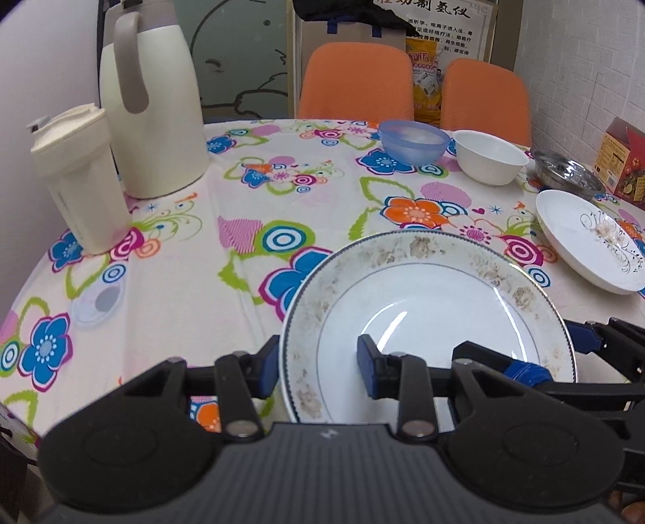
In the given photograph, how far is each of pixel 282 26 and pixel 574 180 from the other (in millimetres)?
1359

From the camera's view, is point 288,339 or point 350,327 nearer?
point 288,339

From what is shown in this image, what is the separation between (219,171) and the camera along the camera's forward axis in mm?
362

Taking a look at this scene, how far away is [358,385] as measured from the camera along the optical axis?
0.492ft

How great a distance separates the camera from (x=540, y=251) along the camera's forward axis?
0.265 meters

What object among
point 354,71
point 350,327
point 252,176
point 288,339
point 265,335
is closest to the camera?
point 288,339

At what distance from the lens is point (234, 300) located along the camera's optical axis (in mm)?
213

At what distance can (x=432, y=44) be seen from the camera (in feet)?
3.341

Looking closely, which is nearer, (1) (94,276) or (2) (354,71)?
(1) (94,276)

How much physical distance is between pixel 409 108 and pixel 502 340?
2.782 feet

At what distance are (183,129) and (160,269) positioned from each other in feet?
0.584

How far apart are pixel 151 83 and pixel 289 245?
234 millimetres

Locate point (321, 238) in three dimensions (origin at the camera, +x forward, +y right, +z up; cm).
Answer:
(26.6, -1.1, 2.7)

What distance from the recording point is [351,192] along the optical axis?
32.6cm

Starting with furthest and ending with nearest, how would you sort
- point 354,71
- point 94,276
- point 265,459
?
point 354,71 → point 94,276 → point 265,459

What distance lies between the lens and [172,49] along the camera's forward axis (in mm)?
226

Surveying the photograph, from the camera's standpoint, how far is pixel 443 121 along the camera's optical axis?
2.810 ft

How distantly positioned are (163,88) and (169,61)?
3.2cm

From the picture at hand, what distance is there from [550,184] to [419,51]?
105.8 centimetres

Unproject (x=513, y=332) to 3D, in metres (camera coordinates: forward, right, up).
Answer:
(0.168, 0.118, -0.042)

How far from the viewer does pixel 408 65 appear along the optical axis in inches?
29.77

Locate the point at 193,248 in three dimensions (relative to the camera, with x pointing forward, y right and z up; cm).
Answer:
(25.3, -12.8, 1.8)
